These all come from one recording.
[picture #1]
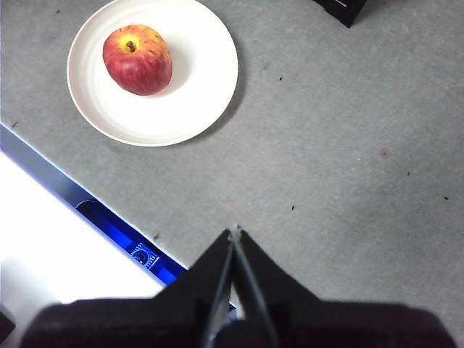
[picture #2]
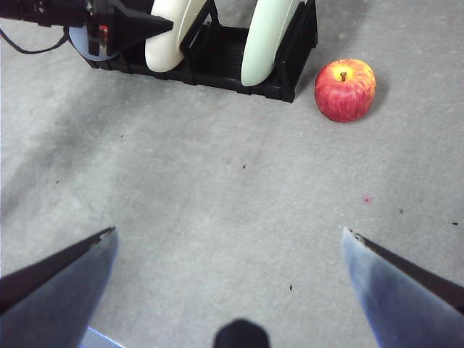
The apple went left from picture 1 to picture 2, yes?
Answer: no
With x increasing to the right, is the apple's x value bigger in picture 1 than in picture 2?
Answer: no
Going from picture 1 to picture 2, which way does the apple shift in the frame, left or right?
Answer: right
